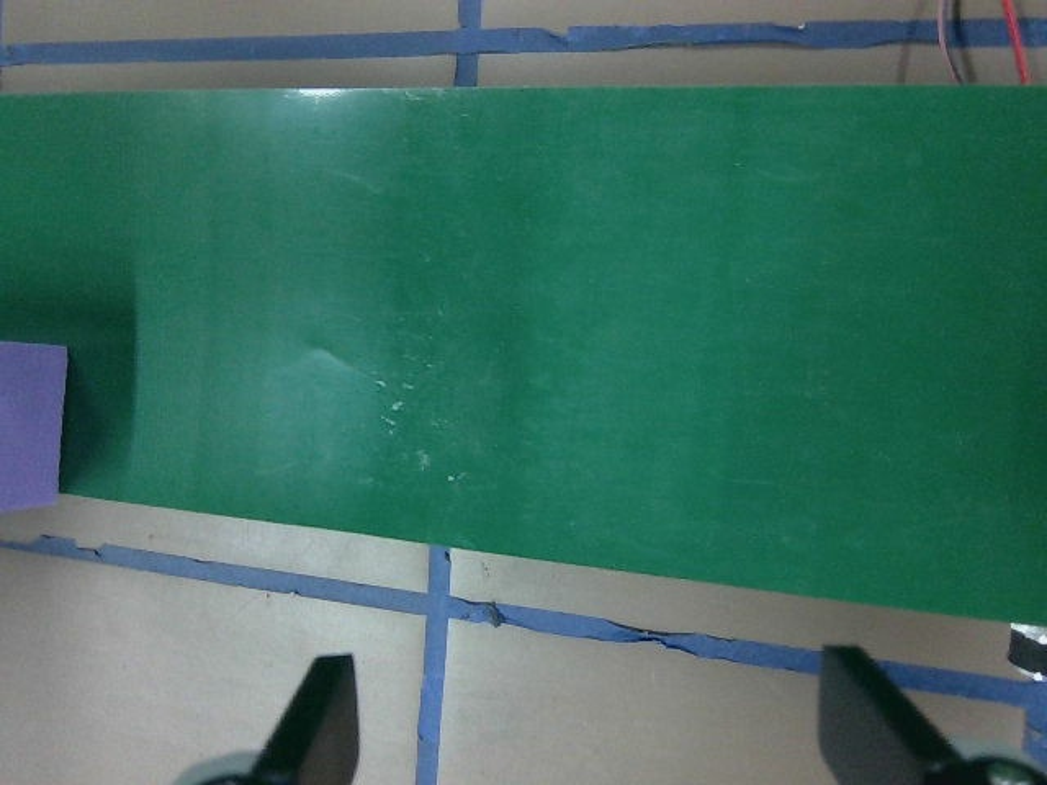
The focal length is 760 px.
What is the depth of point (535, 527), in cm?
24.4
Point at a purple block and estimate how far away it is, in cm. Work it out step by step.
Position in the image: (30, 367)
Edge pixels: (33, 344), (33, 506)
Apparent size = 506 − 344 = 162 px
True size ≈ 6.0 cm
Distance from the camera = focal length × true size ÷ apparent size = 760 × 6.0 ÷ 162 = 28.1 cm
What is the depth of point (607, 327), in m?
0.237
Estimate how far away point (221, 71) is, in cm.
33.5
